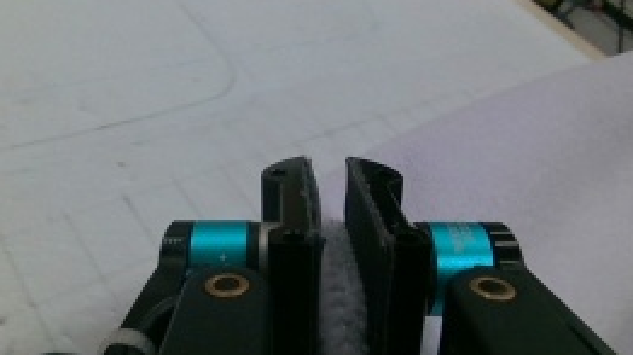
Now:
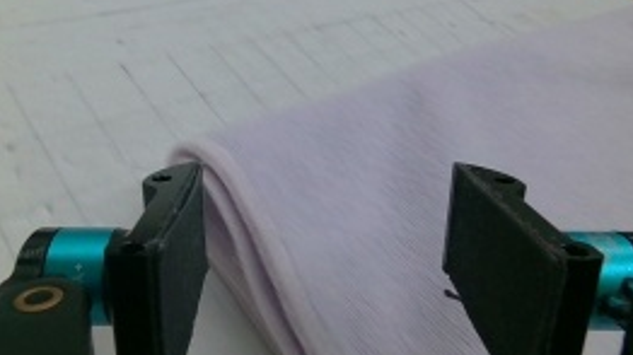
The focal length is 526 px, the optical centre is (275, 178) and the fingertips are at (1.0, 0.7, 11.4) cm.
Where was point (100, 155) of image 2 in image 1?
[103, 324]
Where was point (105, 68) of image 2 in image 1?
[106, 202]
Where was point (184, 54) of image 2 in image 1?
[192, 177]
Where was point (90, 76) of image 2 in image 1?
[90, 213]
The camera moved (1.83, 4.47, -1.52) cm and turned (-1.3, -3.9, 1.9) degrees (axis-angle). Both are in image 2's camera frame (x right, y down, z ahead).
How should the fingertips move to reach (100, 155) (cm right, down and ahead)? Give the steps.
Same point in image 1: (103, 324)
Lens distortion: small
With the camera's turn undone = (103, 324) rotated by (1.3, 3.9, -1.9) degrees = (147, 313)
Disparity in y = 313 - 155 = 158 px
Pixels from centre = 313 - 178 = 135 px
Depth = (focal length · move down - pixels from centre · move ahead) / disparity = (526 · 4.47 - 135 · (-1.52)) / 158 = (2351.22 - (-205.2)) / 158 = 2556.42 / 158 = 16.2 cm
Right of the camera = (x - centre x) · depth / focal length = (100 - 275) · 16.2 / 526 = -5.4 cm
Down from the camera = (y - centre y) · depth / focal length = (155 - 178) · 16.2 / 526 = -0.7 cm
Offset = (right, down, depth) - fingertips = (-5.4, -0.7, 16.2) - (1.0, 0.7, 11.4) = (-6.4, -1.4, 4.8) cm
Between the fingers? no
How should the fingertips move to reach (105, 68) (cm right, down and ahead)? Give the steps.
Same point in image 1: (106, 202)
Lens distortion: small
With the camera's turn undone = (106, 202) rotated by (1.3, 3.9, -1.9) degrees = (146, 195)
Disparity in y = 195 - 68 = 127 px
Pixels from centre = 195 - 178 = 17 px
Depth = (focal length · move down - pixels from centre · move ahead) / disparity = (526 · 4.47 - 17 · (-1.52)) / 127 = (2351.22 - (-25.84)) / 127 = 2377.06 / 127 = 18.7 cm
Right of the camera = (x - centre x) · depth / focal length = (105 - 275) · 18.7 / 526 = -6.0 cm
Down from the camera = (y - centre y) · depth / focal length = (68 - 178) · 18.7 / 526 = -3.9 cm
Offset = (right, down, depth) - fingertips = (-6.0, -3.9, 18.7) - (1.0, 0.7, 11.4) = (-7.0, -4.6, 7.3) cm
Between the fingers? no
